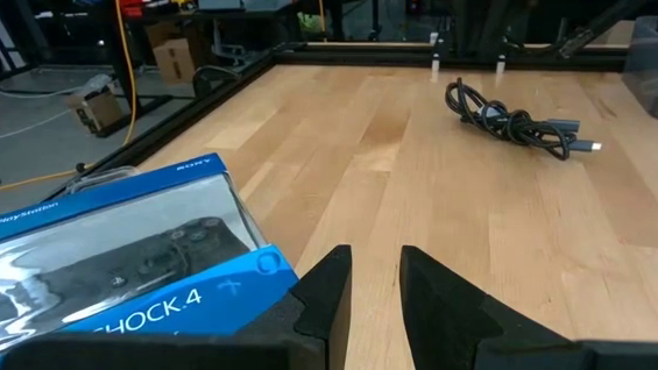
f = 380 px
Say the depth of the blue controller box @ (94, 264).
about 9.8 inches
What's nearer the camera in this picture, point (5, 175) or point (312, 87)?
point (312, 87)
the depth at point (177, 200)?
about 11.3 inches
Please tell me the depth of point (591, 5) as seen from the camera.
about 33.1 inches
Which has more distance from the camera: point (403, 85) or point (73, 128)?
point (73, 128)
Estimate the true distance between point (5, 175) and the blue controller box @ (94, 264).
about 108.1 inches
